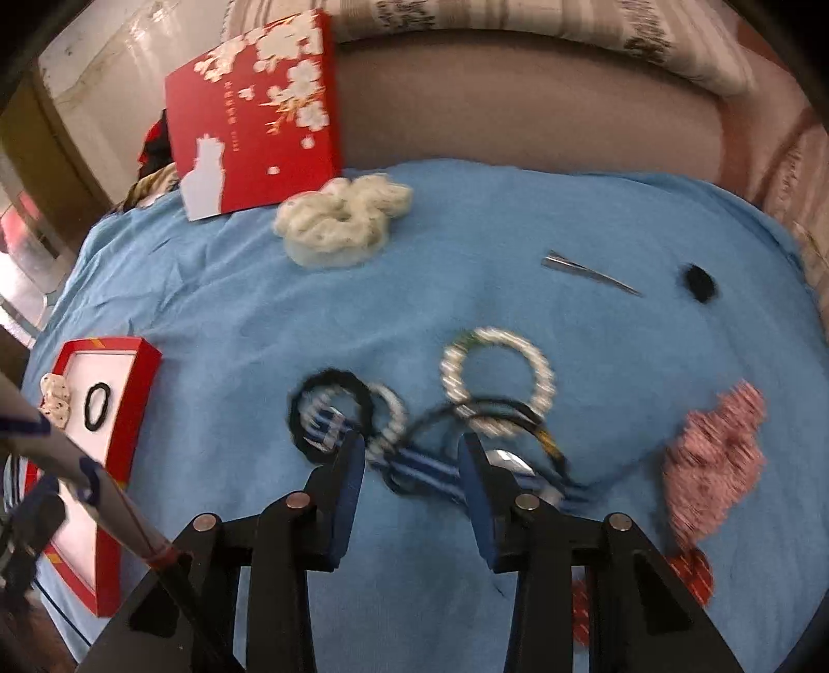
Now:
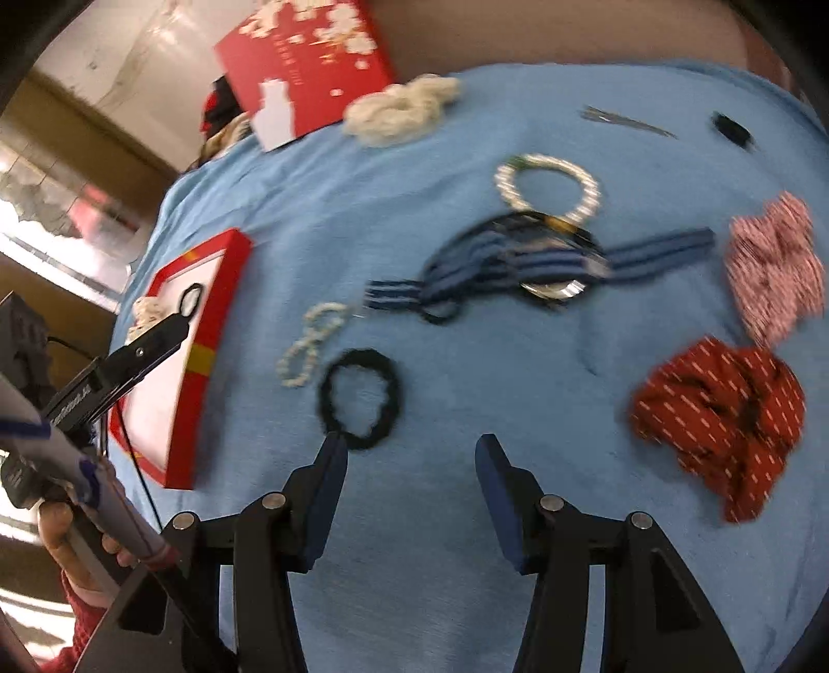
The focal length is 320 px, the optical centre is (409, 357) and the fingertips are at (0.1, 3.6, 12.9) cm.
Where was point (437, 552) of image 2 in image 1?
out of view
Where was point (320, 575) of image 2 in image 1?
out of view
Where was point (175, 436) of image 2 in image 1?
[100, 556]
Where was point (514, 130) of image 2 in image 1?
[465, 275]
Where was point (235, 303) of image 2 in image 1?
[144, 428]
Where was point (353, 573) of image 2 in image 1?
out of view
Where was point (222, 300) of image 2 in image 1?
[132, 421]
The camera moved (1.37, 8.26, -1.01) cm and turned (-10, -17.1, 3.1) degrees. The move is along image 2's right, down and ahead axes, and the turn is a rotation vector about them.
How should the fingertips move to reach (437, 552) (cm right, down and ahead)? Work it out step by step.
In image 1: out of view, so can't triangulate
Estimated depth ≈ 13.0 cm
Right of the camera ≈ 1.3 cm
Down from the camera ≈ 9.2 cm
Offset = (right, down, depth) − fingertips = (1.3, 9.2, 13.0) − (0.1, 3.6, 12.9) = (1.2, 5.6, 0.1) cm
Would closing now pinch that exact spot? no
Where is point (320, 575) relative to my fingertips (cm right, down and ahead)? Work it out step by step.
In image 1: out of view, so can't triangulate
Estimated depth ≈ 14.5 cm
Right of the camera ≈ -5.0 cm
Down from the camera ≈ 12.3 cm
Offset = (right, down, depth) − fingertips = (-5.0, 12.3, 14.5) − (0.1, 3.6, 12.9) = (-5.1, 8.7, 1.6) cm
Would closing now pinch that exact spot? no
